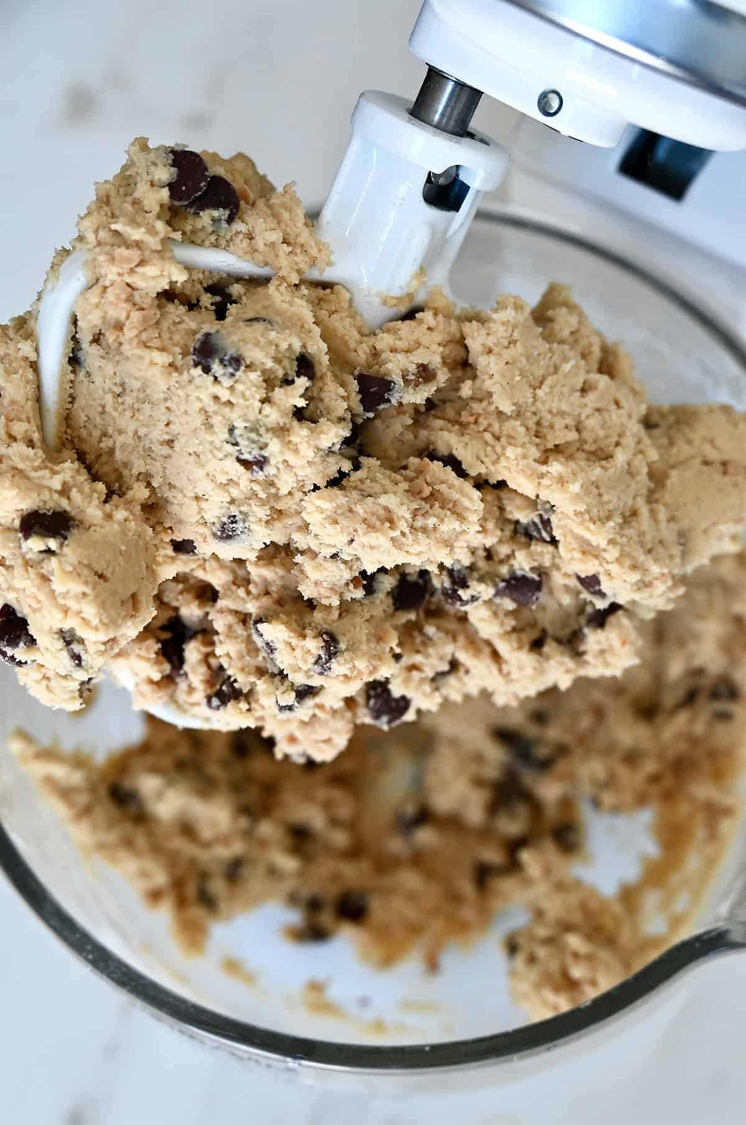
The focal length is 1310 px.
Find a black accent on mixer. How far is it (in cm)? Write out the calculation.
Pixel: (663, 163)
Edges: (622, 156), (701, 170)
Apparent size = √((701 − 622)² + (170 − 156)²) = 80 px
True size ≈ 2.2 cm
Distance from the camera = focal length × true size ÷ apparent size = 1310 × 2.2 ÷ 80 = 36.0 cm
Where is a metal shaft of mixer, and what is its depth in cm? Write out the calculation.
Pixel: (446, 104)
Edges: (421, 87), (470, 122)
Apparent size = √((470 − 421)² + (122 − 87)²) = 60 px
True size ≈ 1.3 cm
Distance from the camera = focal length × true size ÷ apparent size = 1310 × 1.3 ÷ 60 = 28.4 cm
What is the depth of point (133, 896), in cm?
39.2
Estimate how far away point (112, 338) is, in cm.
28.5
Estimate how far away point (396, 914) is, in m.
0.410
